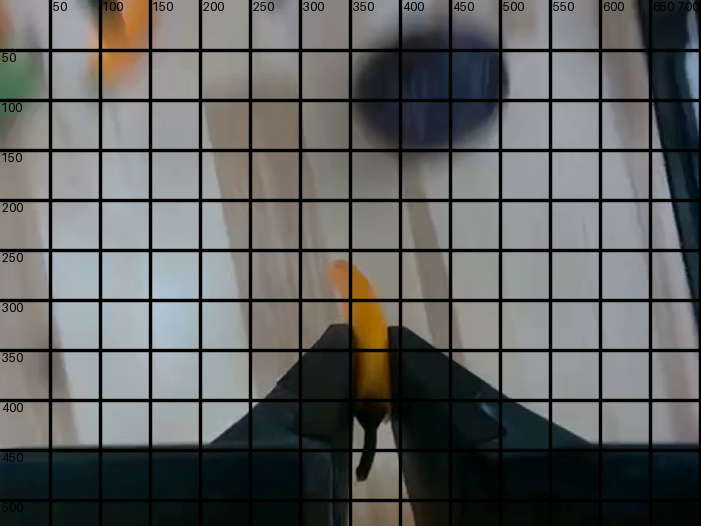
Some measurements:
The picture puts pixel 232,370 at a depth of 22.7 centimetres.
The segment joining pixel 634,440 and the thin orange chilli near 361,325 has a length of 21.8 centimetres.
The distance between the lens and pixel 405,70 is 19.1 centimetres.
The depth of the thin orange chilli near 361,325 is 10.9 centimetres.
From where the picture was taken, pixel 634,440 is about 25.1 centimetres away.
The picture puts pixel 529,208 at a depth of 24.8 centimetres.
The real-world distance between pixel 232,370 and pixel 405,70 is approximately 15.6 centimetres.
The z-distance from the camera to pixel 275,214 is 23.2 centimetres.
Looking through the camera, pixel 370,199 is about 23.8 centimetres away.
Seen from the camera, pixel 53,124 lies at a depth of 21.9 centimetres.
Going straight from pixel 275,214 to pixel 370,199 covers 4.8 centimetres.
